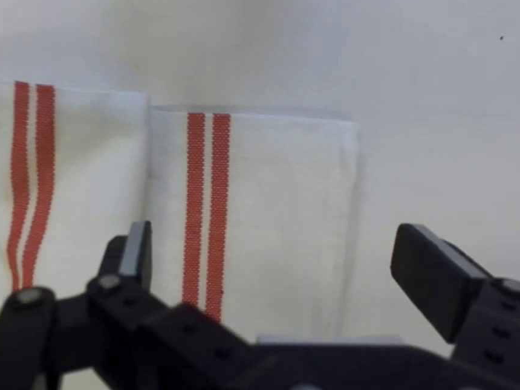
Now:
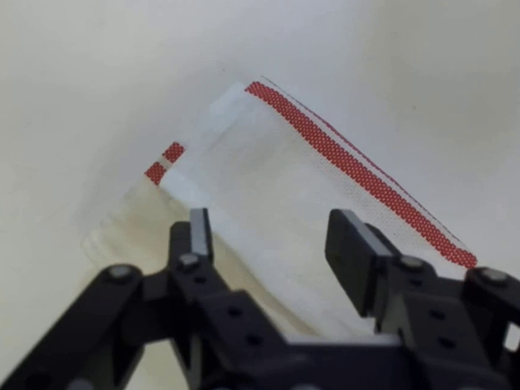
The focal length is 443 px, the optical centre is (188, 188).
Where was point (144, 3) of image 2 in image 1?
out of view
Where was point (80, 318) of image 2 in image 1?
on the gripper
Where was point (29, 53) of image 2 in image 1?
out of view
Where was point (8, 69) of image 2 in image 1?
out of view
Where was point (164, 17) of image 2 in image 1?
out of view
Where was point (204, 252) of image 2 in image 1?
on the gripper
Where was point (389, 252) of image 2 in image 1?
on the gripper
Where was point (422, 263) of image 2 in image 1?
on the gripper
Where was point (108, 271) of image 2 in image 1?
on the gripper
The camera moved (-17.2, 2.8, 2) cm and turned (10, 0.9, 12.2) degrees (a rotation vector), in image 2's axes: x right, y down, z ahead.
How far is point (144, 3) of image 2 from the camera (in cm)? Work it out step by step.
In image 1: out of view, so can't triangulate
Depth ~ 27.3 cm
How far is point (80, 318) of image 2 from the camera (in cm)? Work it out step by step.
In image 1: it moves with the camera, so can't triangulate
Depth ~ 9.9 cm
